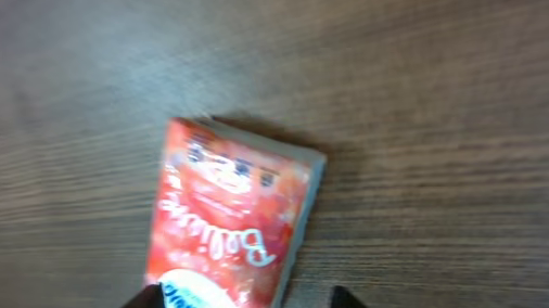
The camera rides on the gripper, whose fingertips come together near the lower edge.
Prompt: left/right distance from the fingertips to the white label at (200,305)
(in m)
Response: left 0.016 metres

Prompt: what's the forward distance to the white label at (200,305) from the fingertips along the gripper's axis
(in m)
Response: 0.021 metres

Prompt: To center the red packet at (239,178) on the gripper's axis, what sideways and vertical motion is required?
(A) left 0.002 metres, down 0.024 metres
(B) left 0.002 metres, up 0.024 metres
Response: B

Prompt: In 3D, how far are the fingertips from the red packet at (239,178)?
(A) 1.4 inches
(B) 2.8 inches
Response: A

